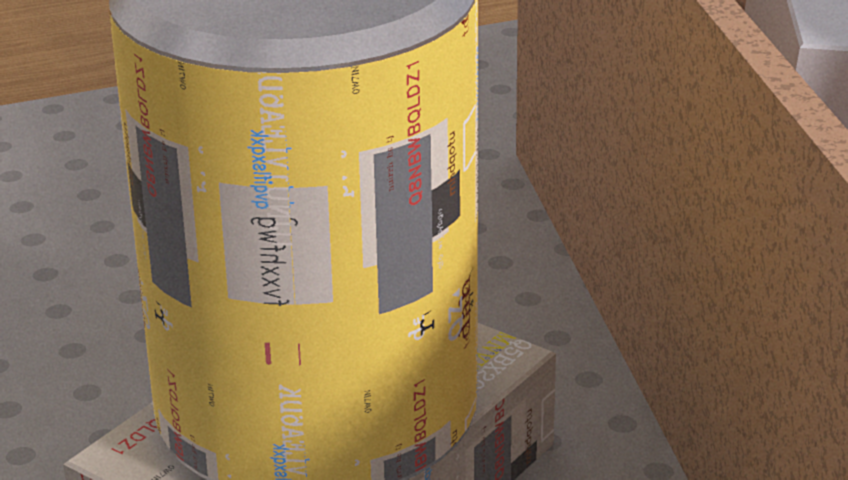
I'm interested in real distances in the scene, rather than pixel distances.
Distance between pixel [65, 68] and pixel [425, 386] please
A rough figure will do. That's roughly 1739 mm.
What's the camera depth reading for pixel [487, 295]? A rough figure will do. The camera is 528 mm from pixel [487, 295].
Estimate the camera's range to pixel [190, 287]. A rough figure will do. Roughly 379 mm from the viewpoint.
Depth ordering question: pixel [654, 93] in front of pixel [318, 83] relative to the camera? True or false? False.
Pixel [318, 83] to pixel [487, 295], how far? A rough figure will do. It comes to 189 mm.
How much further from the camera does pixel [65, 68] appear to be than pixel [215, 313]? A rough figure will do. Pixel [65, 68] is farther by 1696 mm.
